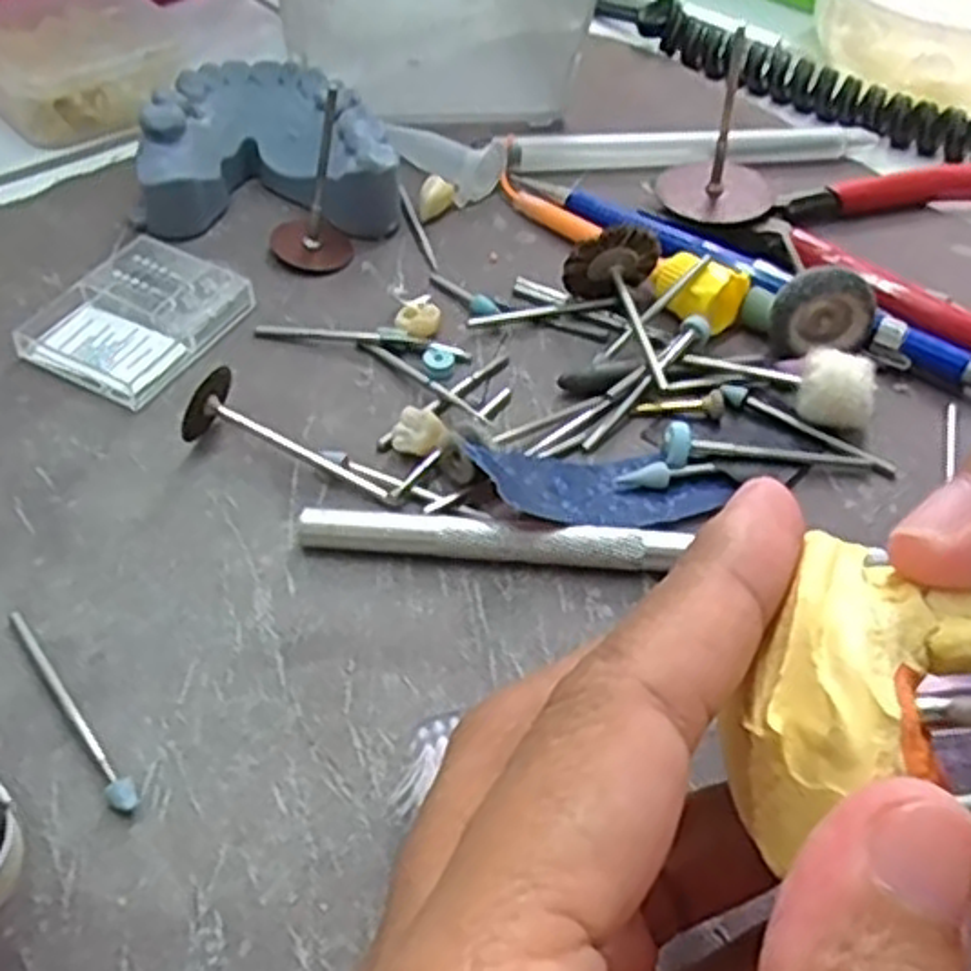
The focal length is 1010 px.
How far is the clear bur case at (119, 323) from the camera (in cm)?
23.6
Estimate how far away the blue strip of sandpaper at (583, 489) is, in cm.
20.9
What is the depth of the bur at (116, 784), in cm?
17.1
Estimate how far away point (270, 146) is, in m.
0.260
